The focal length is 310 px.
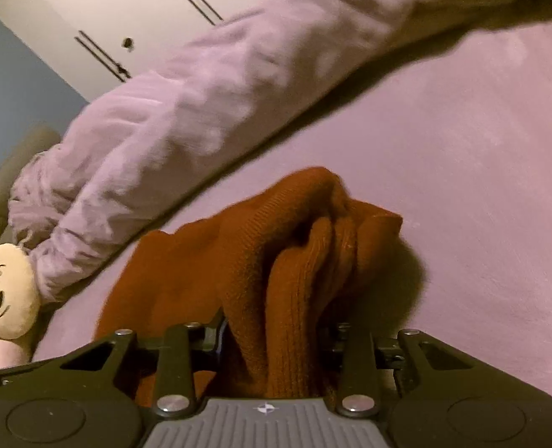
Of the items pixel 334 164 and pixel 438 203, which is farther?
pixel 334 164

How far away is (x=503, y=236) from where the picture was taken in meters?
0.14

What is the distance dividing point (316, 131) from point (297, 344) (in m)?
0.29

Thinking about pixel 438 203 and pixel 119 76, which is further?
pixel 119 76

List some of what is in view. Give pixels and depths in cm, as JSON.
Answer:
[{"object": "cream plush toy", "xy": [5, 289], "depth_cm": 57.9}]

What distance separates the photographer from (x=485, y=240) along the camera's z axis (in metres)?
0.14

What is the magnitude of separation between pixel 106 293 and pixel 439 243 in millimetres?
521

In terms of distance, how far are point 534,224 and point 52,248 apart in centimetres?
84.2

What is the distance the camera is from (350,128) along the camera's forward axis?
0.30 metres

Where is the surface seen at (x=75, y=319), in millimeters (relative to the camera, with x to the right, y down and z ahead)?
(-410, 193, 525)

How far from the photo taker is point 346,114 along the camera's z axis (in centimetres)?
32.7

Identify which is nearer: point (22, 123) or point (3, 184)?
point (3, 184)

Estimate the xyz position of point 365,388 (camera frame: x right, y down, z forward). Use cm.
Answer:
(2.0, 3.6, 6.0)

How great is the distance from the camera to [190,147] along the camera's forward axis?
404 mm

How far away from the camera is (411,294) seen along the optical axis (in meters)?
0.16

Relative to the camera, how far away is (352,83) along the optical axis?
0.36 m

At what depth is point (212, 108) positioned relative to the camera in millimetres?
376
